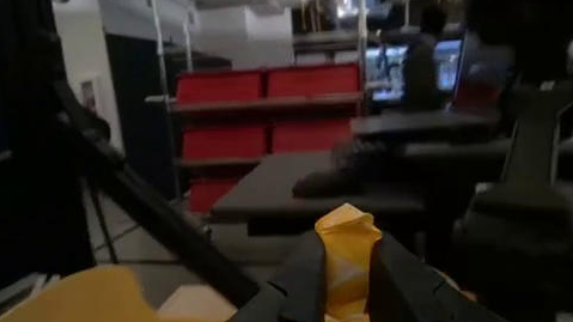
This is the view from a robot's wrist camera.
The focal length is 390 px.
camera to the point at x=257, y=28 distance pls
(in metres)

4.25

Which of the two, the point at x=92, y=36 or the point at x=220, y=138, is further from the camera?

point at x=92, y=36

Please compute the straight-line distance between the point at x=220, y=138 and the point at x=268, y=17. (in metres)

2.44

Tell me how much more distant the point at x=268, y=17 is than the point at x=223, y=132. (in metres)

1.99

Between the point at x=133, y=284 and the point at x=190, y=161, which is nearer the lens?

point at x=133, y=284

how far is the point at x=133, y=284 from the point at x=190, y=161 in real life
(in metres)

2.00

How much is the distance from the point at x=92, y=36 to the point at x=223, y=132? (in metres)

2.40

